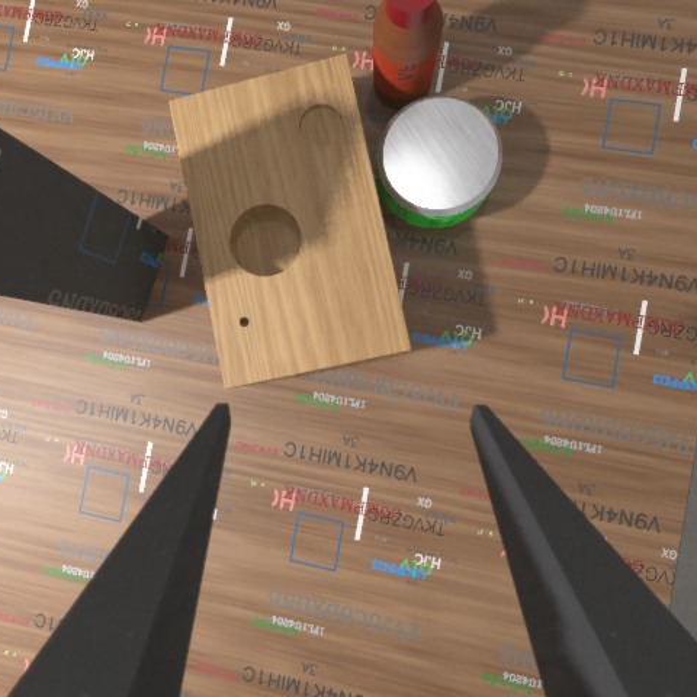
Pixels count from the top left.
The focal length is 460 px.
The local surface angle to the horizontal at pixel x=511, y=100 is 0 degrees.
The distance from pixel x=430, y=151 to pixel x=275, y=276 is 13.6 cm.
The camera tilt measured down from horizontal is 86 degrees.
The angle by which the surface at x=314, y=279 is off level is 0 degrees.
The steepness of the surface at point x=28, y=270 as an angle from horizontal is 90 degrees.
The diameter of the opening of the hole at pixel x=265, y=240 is 4.8 cm.
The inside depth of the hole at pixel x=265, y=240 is 1.7 cm.
